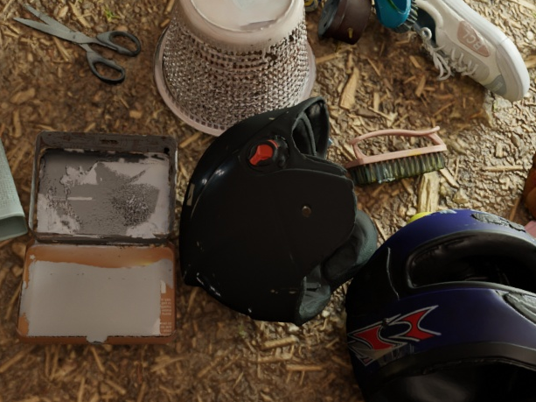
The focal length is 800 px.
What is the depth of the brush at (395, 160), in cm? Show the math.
Edges: (345, 165), (446, 147)
Real size parallel to the image plane ≈ 14.4 cm
Apparent size = √((446 - 345)² + (165 - 147)²) = 103 px
Depth = focal length × real size / apparent size = 800 × 14.4 / 103 = 111.8 cm
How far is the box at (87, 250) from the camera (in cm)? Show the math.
Edges: (96, 133), (96, 343)
Real size parallel to the image plane ≈ 25.3 cm
Apparent size = 343 - 133 = 210 px
Depth = focal length × real size / apparent size = 800 × 25.3 / 210 = 96.4 cm
